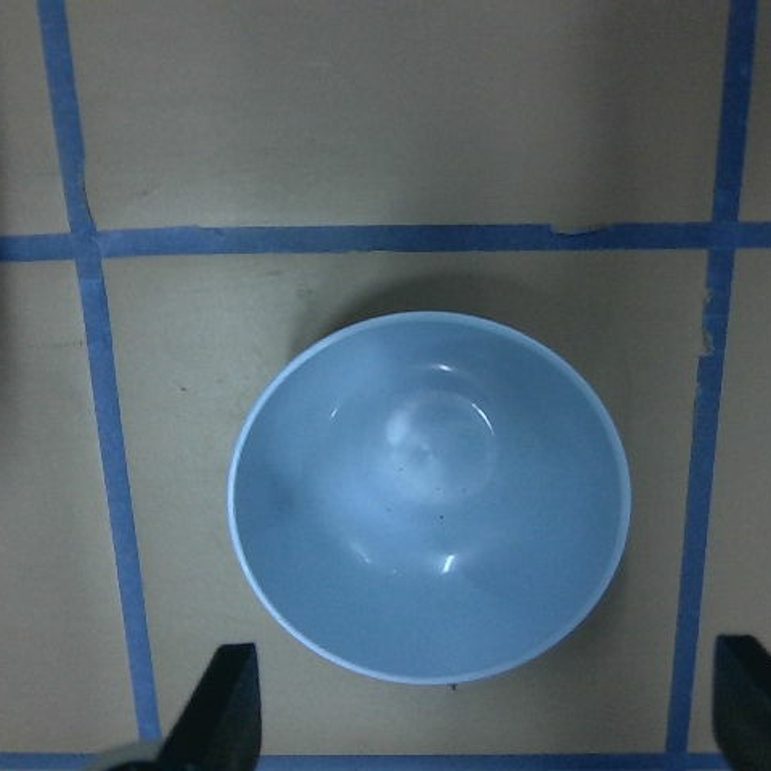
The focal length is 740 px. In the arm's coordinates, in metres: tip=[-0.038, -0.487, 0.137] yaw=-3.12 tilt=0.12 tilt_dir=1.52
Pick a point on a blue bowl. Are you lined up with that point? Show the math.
Blue bowl: pixel (428, 493)
Spot straight below the gripper: (459, 449)
Offset right in the image ≈ -0.013 m
Offset up in the image ≈ -0.019 m
Image right, in the arm's axes = (cos(yaw), sin(yaw)) = (cos(-3.12), sin(-3.12)) = (-1.000, -0.022)
Image up, in the arm's axes = (-sin(yaw), cos(yaw)) = (0.022, -1.000)
Move = offset right × image right + offset up × image up = -0.013 × (-1.000, -0.022) + (-0.019) × (0.022, -1.000) = (0.013, 0.019) m
New position = tip + move = (-0.038, -0.487) + (0.013, 0.019) = (-0.025, -0.468) m
Distance to move = √(0.013² + 0.019²) = 0.023 m
Lined up (within 0.02 m)? 0.023 ≥ 0.02, so no
